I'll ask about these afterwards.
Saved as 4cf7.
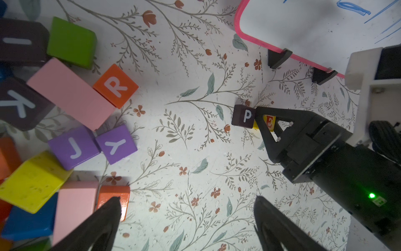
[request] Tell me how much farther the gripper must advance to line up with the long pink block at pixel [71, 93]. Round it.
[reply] 6cm
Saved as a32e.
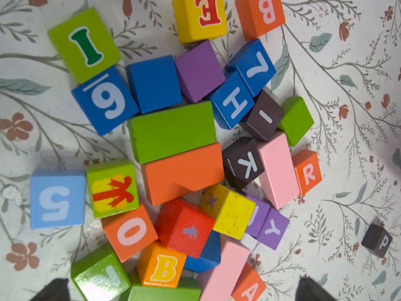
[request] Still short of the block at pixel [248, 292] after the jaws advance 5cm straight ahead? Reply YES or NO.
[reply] YES
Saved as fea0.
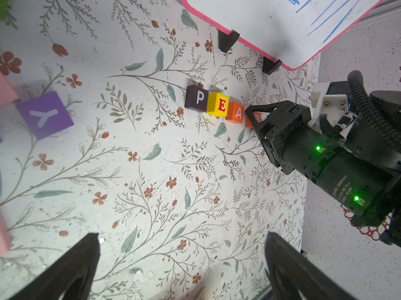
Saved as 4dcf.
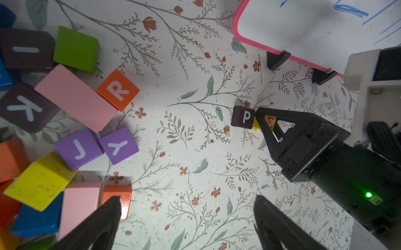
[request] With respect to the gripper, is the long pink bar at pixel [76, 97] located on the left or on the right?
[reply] Left
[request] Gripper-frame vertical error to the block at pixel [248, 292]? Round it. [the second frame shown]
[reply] 12cm down
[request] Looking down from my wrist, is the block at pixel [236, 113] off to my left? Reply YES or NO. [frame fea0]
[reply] NO
